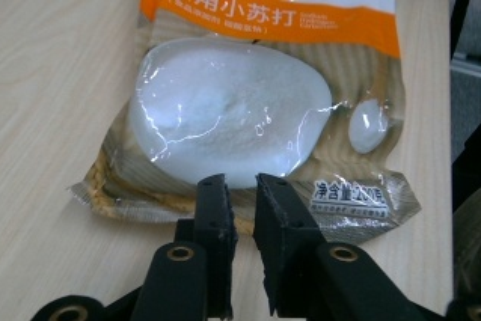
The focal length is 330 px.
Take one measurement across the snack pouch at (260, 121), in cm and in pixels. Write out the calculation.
Real size ≈ 14.1 cm
Opposite edges: (112, 121), (403, 121)
Size in the image = 403 − 112 = 291 px
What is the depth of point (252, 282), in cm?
14.1
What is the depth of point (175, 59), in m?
0.159
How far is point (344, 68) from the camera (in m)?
0.162
